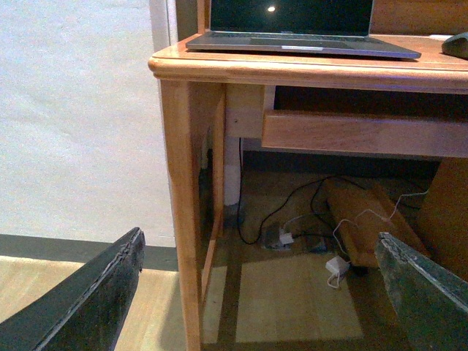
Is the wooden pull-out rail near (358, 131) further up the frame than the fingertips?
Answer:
yes
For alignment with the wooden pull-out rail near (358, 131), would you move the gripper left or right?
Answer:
right
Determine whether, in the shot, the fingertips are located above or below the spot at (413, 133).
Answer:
below
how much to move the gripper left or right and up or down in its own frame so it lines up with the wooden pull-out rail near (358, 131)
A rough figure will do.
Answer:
14 centimetres right and 6 centimetres down
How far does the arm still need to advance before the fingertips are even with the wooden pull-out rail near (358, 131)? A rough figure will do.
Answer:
26 centimetres
